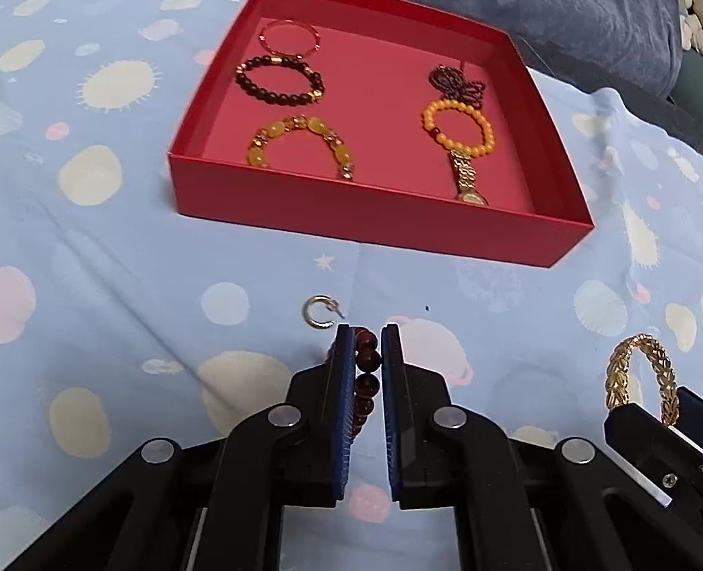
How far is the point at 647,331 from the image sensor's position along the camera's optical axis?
0.827 feet

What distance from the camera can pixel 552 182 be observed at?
0.258 metres

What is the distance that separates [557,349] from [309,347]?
5.84 inches

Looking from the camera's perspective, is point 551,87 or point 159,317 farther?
point 551,87

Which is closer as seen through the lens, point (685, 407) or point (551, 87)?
point (685, 407)

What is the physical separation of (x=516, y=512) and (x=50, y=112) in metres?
0.335

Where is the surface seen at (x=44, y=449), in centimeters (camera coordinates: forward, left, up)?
(14.2, 14.1, -8.2)

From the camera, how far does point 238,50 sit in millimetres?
268

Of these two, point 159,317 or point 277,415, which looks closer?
point 277,415

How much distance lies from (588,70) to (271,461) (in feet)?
2.019

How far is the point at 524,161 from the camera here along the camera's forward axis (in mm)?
295

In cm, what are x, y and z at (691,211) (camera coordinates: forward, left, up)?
(35.0, -38.7, 6.9)

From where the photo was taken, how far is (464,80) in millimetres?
340

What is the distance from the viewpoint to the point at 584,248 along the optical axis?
27.1 centimetres

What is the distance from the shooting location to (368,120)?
284 millimetres

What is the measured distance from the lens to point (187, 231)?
0.211 meters

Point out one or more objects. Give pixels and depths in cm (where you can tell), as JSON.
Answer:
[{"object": "matt red card tray", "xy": [367, 215], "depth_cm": 21.0}, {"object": "small hoop earring", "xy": [320, 313]}]

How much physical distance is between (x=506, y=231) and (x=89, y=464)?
0.798 ft
